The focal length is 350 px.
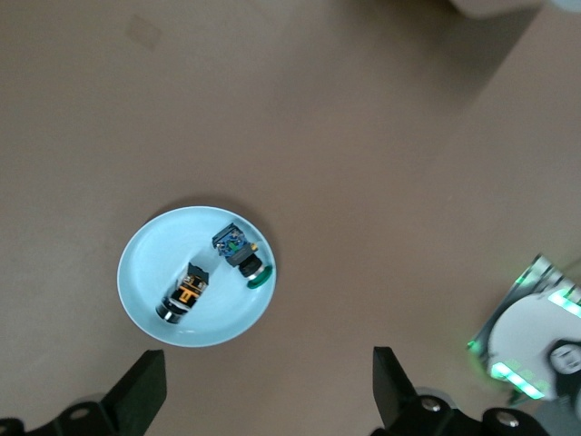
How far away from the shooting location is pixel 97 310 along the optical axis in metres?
0.42

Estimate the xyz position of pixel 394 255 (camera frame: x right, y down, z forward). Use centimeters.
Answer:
(14.6, 4.9, 50.7)

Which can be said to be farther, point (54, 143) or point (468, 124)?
point (468, 124)

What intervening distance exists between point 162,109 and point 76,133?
0.09m

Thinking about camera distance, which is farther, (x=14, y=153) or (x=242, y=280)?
(x=242, y=280)

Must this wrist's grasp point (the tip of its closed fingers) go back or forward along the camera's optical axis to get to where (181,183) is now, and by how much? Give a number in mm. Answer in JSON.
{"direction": "forward", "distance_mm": 243}

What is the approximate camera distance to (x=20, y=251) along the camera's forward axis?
1.261ft

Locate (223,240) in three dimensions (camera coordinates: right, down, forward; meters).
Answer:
(-0.081, 0.021, 0.409)

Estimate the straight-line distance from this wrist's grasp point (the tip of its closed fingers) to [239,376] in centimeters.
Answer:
37.6

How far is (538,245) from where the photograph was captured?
1.879ft

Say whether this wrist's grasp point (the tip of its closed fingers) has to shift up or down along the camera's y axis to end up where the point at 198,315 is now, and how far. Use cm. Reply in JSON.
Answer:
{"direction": "down", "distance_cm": 6.0}

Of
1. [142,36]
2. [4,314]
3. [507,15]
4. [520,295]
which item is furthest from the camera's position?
[520,295]

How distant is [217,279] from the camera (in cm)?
44.8

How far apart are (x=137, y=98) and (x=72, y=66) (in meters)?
0.07

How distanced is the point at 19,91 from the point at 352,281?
443 mm

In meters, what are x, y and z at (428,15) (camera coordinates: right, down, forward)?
(0.165, -0.250, 0.423)

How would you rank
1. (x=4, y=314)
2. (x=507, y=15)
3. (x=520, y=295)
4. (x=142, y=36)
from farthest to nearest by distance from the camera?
(x=520, y=295)
(x=507, y=15)
(x=4, y=314)
(x=142, y=36)

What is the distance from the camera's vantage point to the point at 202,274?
1.396 ft

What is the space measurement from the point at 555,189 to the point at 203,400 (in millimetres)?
620

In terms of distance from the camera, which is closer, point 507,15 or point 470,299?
point 507,15

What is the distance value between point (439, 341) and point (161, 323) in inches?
17.12

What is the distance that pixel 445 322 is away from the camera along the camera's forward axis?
0.57 metres

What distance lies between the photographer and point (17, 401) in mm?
430

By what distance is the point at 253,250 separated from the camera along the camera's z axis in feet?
1.37

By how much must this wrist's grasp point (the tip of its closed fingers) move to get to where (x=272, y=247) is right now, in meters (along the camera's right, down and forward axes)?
(-0.016, -0.029, 0.294)

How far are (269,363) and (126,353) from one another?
0.19 meters

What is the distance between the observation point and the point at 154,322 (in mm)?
440
